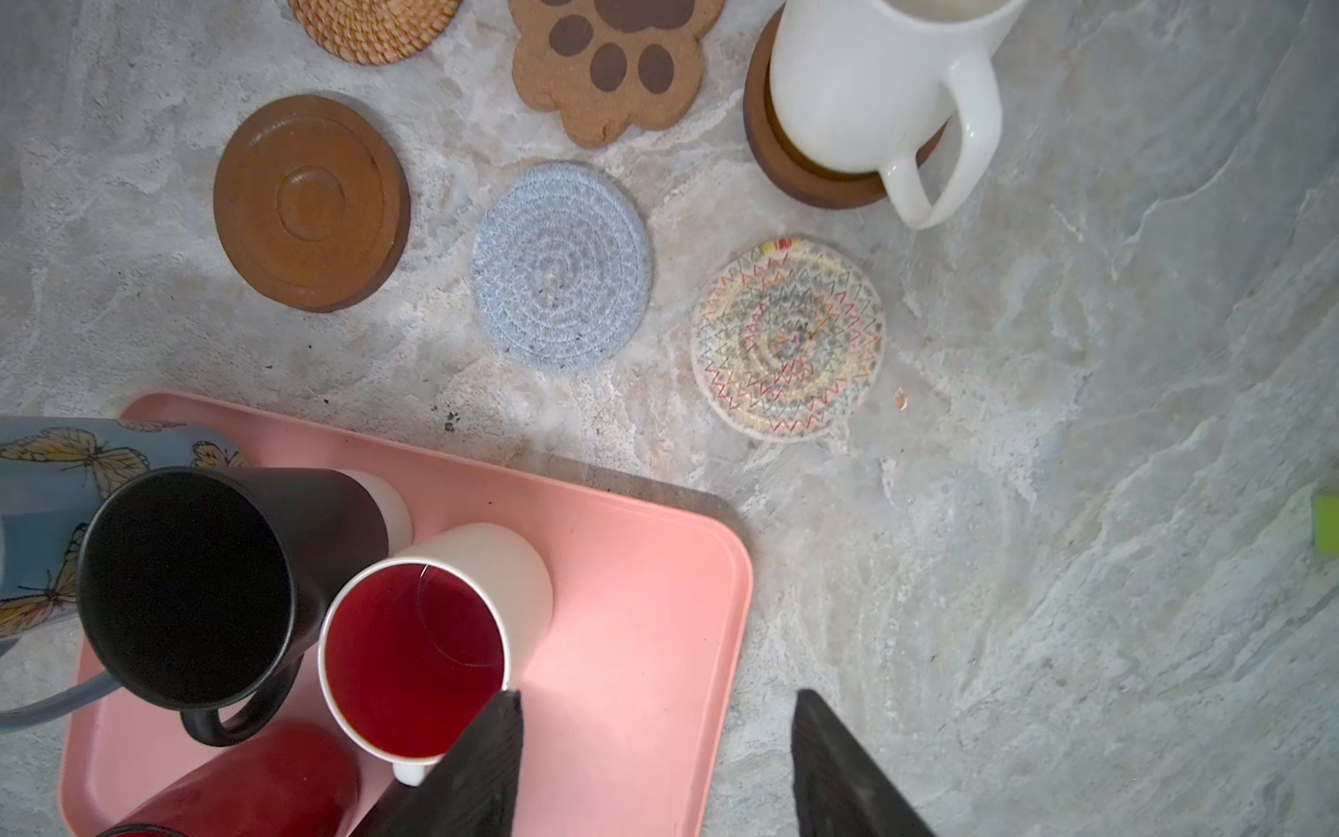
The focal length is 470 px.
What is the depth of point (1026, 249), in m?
0.261
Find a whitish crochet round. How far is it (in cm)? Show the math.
Position in the image: (787, 339)
Endpoints: (698, 298), (875, 381)
Apparent span = sqrt((875 - 698)^2 + (381 - 298)^2) = 195 px
Physical span ≈ 10.9 cm
Distance from the camera = focal length * physical span / apparent span = 470 * 10.9 / 195 = 26.3 cm
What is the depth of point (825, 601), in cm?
27.3
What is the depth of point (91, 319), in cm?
28.5
